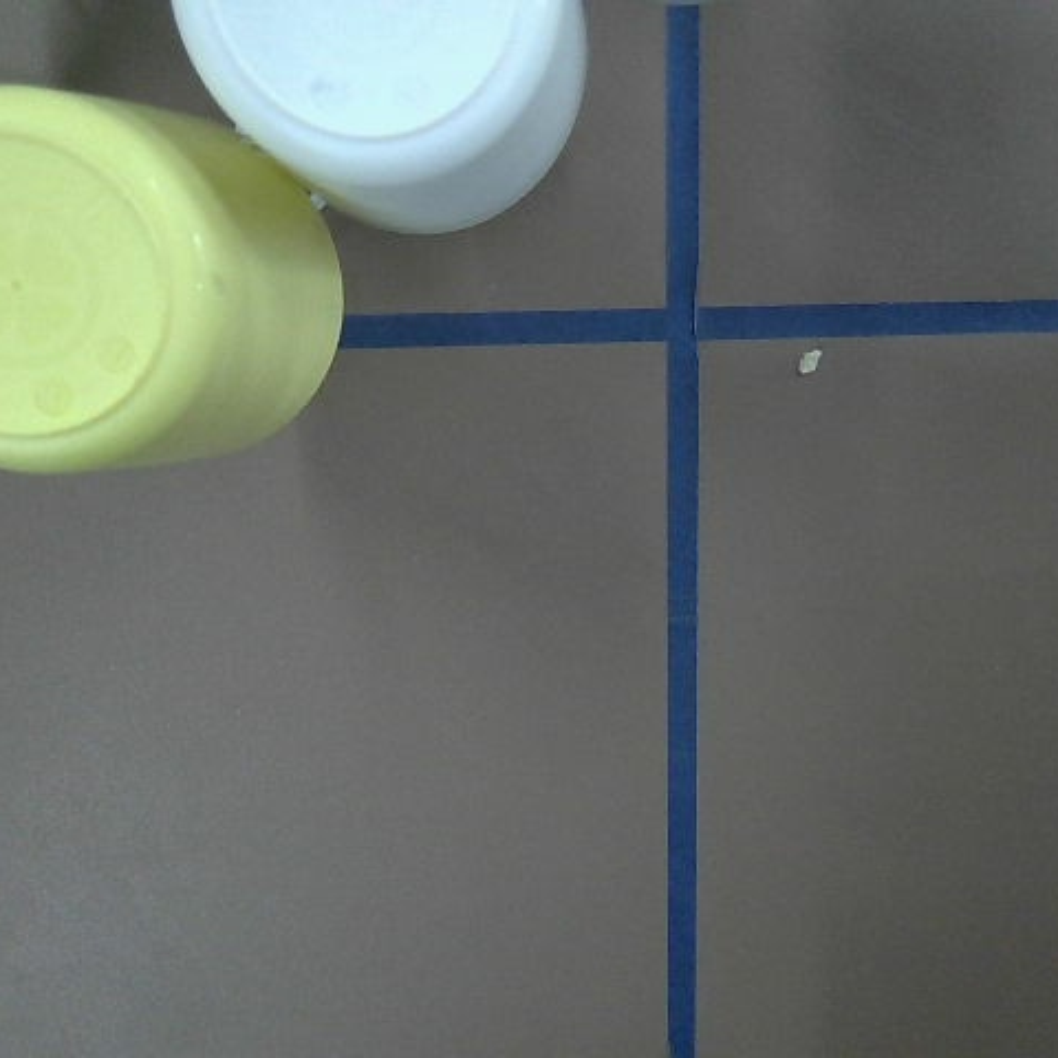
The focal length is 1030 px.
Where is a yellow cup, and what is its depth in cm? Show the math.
Location: (95, 285)
Edge pixels: (96, 98), (96, 468)
Apparent span = 468 - 98 = 370 px
Physical span ≈ 5.5 cm
Distance from the camera = focal length × physical span / apparent span = 1030 × 5.5 / 370 = 15.3 cm
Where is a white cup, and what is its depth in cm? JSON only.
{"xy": [422, 111], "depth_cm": 15.3}
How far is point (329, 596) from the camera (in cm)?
32.3
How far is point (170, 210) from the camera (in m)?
0.152
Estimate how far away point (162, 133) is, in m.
0.162
